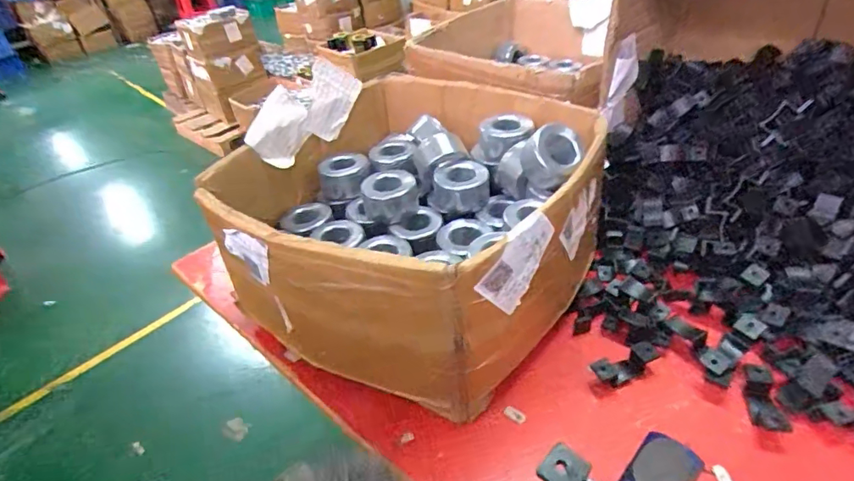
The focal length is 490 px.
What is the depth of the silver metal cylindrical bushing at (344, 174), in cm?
62.3
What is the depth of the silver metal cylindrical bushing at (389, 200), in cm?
57.4
